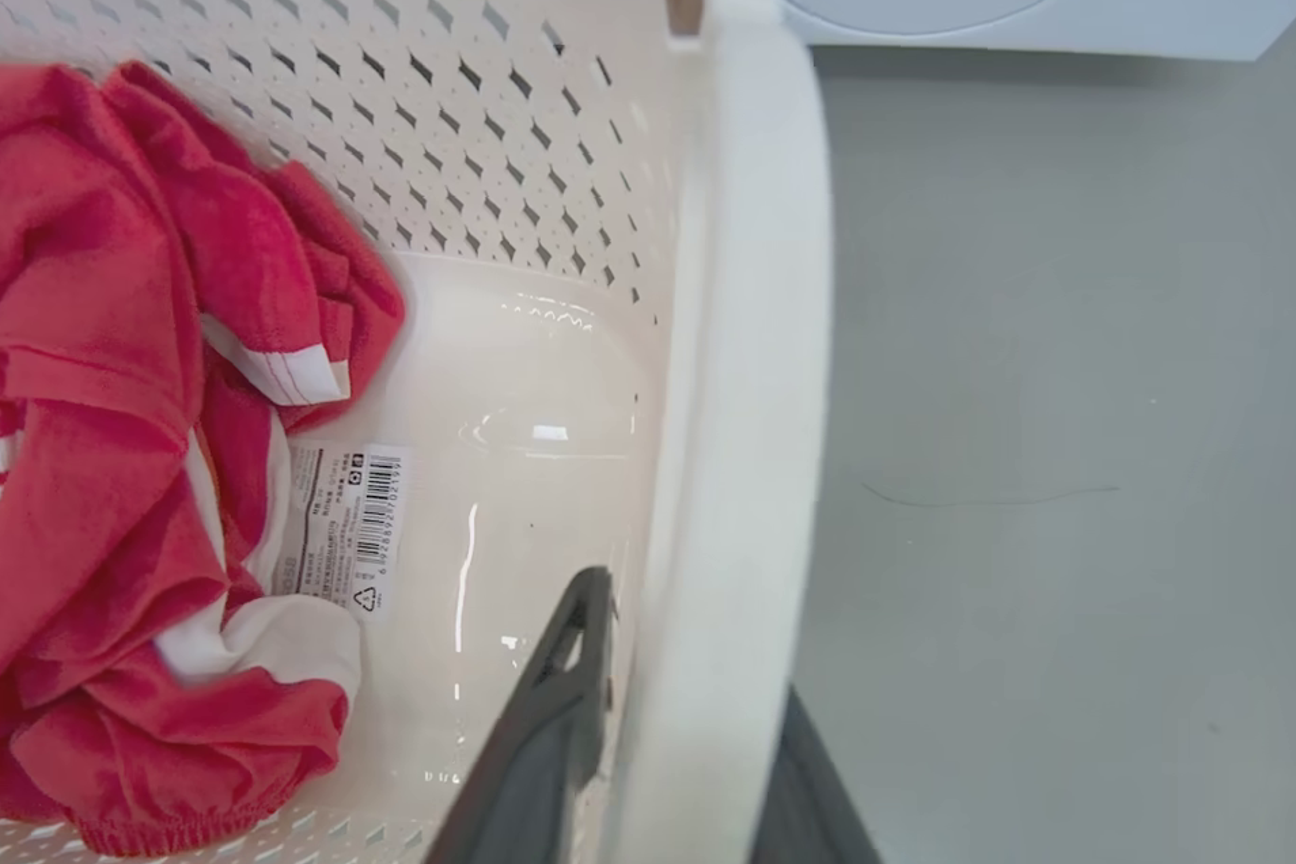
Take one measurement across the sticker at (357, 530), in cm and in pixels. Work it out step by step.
True size ≈ 3.2 cm
Edge pixels: (298, 522), (399, 536)
Size in the image = √((399 - 298)² + (536 - 522)²) = 102 px
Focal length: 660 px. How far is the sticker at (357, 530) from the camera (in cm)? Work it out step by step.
Distance = focal length × true size / size in the image = 660 × 3.2 / 102 = 20.7 cm
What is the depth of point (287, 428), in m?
0.206
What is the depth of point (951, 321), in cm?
19.9
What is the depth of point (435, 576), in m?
0.203
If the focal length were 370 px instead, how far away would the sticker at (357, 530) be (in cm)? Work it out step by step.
Distance = focal length × true size / size in the image = 370 × 3.2 / 102 = 11.6 cm
